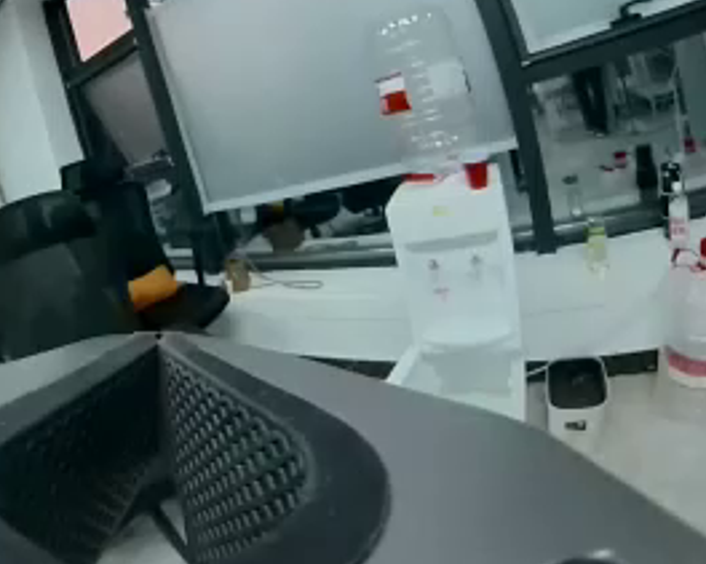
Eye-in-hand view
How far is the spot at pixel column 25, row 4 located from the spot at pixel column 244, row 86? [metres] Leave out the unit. 1.868
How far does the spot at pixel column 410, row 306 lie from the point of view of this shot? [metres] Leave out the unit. 1.243
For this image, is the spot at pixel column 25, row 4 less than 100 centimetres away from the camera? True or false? False.
